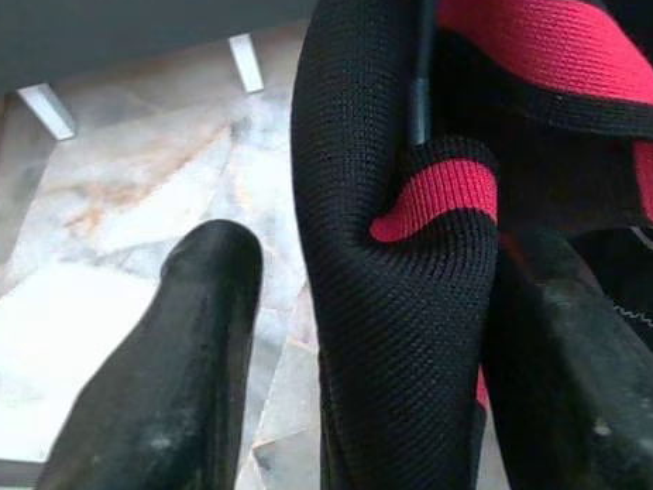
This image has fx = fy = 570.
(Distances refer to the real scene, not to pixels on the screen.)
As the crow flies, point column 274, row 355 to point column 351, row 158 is 749 millimetres.
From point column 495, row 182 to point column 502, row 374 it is 27 millimetres.
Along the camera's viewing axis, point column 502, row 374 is 81 millimetres out.
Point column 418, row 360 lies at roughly 67 millimetres from the camera.
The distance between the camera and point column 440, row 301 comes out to 67 millimetres.
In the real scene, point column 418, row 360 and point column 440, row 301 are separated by 7 millimetres, point to point.
